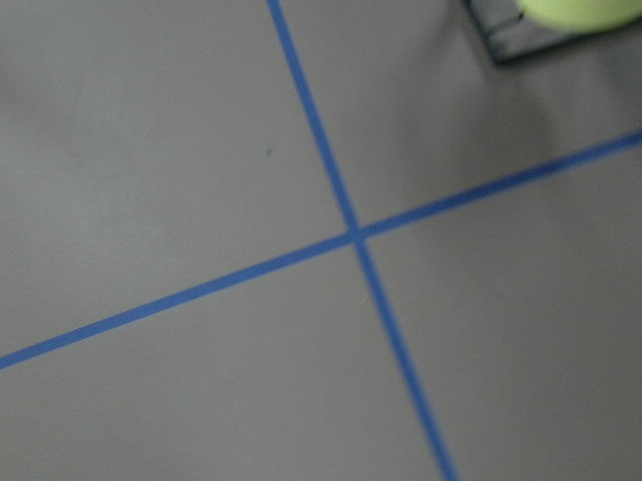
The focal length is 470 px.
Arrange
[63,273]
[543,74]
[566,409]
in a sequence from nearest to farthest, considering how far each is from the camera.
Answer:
[566,409] → [543,74] → [63,273]

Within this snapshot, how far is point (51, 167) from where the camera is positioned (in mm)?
423

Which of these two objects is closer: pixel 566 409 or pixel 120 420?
pixel 566 409

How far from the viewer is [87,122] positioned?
16.65 inches

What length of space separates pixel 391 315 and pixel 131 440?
23.1 centimetres

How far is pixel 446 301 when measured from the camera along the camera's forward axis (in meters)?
0.342

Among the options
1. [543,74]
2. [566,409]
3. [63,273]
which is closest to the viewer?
[566,409]

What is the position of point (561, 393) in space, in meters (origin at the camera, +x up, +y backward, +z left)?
(-0.104, -0.319, -0.165)

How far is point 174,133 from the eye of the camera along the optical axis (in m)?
0.404

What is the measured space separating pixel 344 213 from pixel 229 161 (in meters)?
0.109

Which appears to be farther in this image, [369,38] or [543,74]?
[369,38]

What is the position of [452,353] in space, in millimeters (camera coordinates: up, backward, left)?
(-80, -336, -95)

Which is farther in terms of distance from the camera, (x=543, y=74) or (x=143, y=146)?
(x=143, y=146)

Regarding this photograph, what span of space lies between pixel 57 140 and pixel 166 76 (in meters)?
0.118

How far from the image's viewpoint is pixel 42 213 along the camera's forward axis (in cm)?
41.8

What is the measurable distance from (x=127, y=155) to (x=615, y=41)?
0.402m

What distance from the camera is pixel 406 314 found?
0.346m

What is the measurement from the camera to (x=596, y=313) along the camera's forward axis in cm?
32.2

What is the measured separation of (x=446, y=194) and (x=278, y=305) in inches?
6.10

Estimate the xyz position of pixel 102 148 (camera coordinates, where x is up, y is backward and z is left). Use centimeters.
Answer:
(8.4, -41.6, 19.5)

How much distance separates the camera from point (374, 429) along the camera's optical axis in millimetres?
339

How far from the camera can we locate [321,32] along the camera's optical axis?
393mm

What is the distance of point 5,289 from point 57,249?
0.202ft
